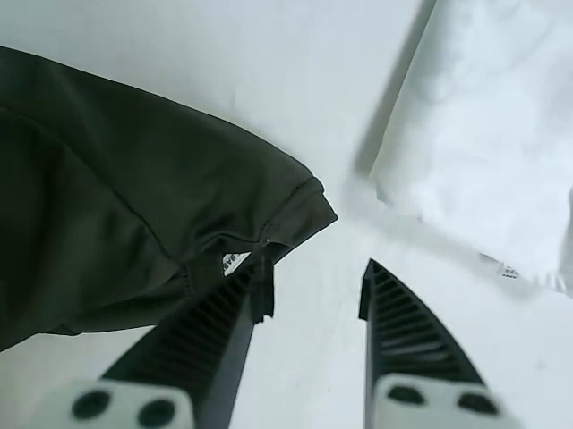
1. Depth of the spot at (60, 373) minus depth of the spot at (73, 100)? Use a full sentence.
In this image, the spot at (60, 373) is behind the spot at (73, 100) by roughly 3.2 cm.
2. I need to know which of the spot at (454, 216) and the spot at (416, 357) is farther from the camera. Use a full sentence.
Between the spot at (454, 216) and the spot at (416, 357), the more distant from the lens is the spot at (454, 216).
